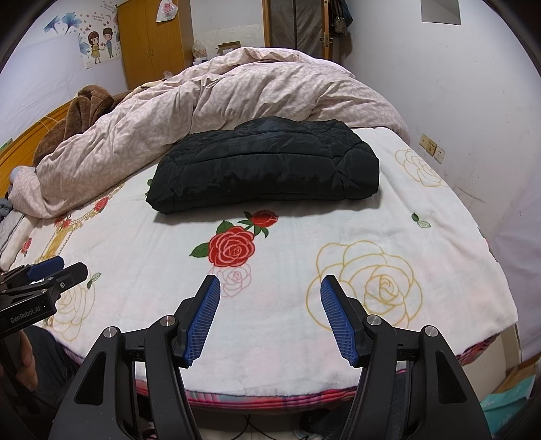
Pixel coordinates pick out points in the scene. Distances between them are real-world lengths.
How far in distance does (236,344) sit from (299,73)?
77.1cm

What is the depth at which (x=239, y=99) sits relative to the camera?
576mm

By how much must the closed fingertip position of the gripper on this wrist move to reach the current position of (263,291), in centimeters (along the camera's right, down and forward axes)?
(-1.0, 6.0, 17.4)

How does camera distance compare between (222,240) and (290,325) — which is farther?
(222,240)

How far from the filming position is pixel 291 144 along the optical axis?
0.382 metres

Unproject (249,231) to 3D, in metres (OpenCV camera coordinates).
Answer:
(-0.038, 0.008, 0.384)

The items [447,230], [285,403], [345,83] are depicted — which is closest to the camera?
[285,403]

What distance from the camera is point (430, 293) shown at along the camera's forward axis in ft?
0.819

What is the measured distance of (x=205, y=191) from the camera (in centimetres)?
37.6

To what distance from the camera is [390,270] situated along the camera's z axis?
0.292 metres

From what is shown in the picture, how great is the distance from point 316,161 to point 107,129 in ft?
2.209

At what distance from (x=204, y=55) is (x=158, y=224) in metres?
2.742

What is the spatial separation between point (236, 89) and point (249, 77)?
6.1cm

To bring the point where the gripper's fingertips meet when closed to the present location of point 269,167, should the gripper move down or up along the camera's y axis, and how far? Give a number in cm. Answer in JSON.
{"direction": "up", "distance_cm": 14.3}

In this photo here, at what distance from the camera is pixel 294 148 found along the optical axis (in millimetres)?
377

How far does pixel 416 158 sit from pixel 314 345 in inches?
21.05

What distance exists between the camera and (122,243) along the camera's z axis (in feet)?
1.266

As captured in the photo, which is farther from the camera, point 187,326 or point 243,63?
point 243,63

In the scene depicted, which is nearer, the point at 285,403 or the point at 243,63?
the point at 285,403

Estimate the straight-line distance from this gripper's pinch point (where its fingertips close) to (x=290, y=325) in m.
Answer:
0.171

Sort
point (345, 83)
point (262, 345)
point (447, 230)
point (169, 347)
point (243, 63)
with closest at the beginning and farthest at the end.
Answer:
point (169, 347)
point (262, 345)
point (447, 230)
point (345, 83)
point (243, 63)

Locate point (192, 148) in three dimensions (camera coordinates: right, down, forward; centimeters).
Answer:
(-18.4, -18.8, 44.8)

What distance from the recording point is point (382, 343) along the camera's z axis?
0.062 m

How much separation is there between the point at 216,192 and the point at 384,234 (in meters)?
0.323

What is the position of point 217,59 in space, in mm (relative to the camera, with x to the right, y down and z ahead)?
(-224, -730, 668)

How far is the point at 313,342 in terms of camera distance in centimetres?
24.6

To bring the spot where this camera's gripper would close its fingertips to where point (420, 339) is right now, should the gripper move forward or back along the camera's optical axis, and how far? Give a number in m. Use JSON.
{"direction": "back", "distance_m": 0.067}
